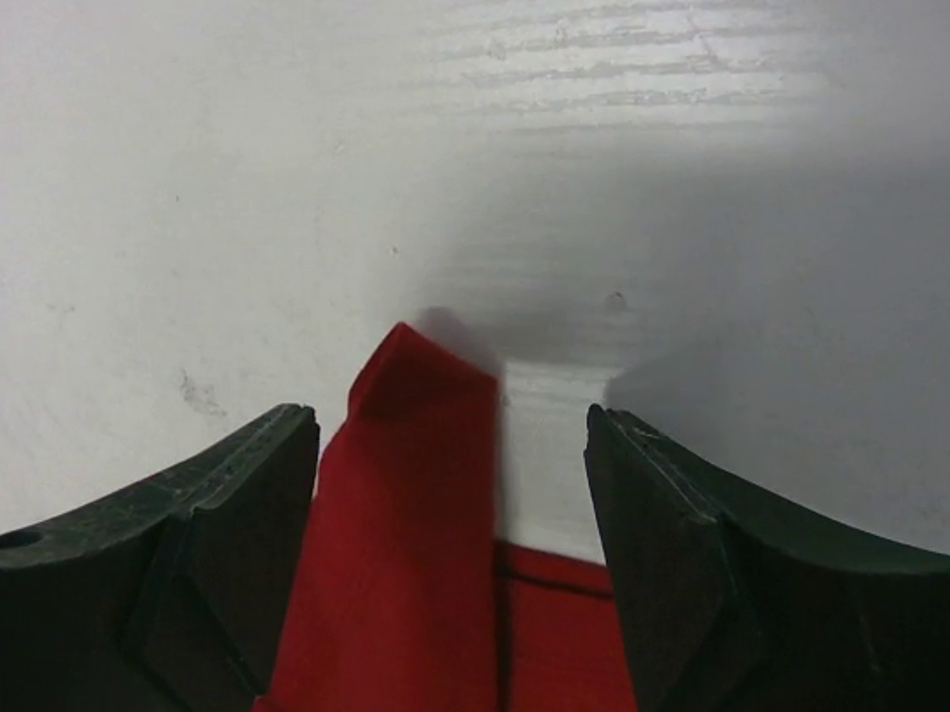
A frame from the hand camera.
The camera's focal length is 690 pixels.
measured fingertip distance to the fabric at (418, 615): 6.6 centimetres.
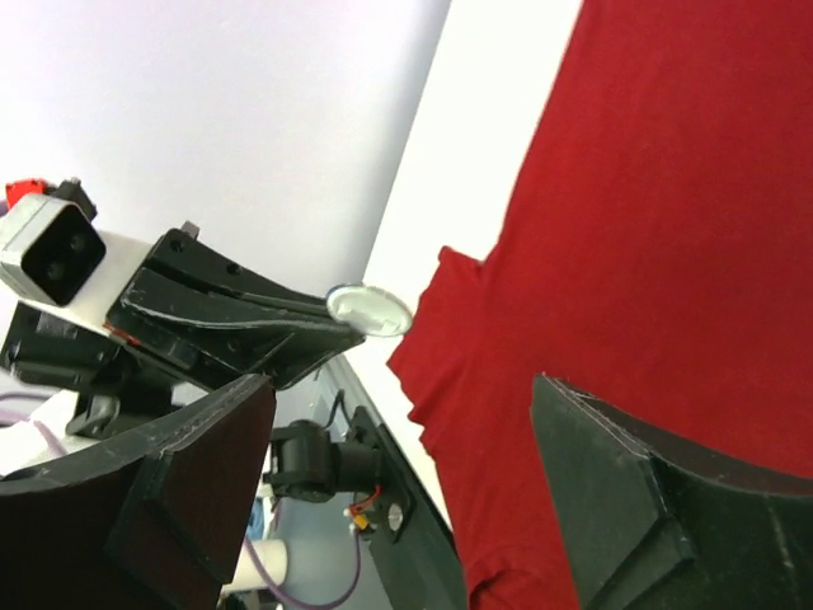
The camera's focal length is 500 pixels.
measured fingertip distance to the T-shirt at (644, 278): 28.1 centimetres.
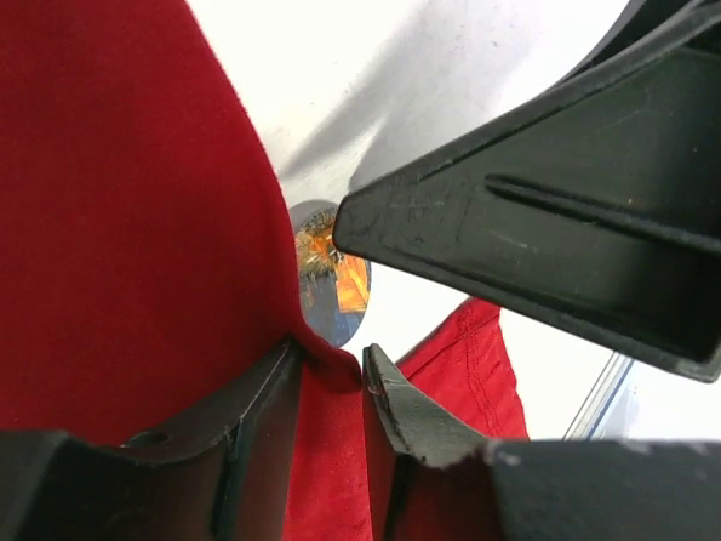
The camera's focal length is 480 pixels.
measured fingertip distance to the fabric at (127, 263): 6.8 centimetres.
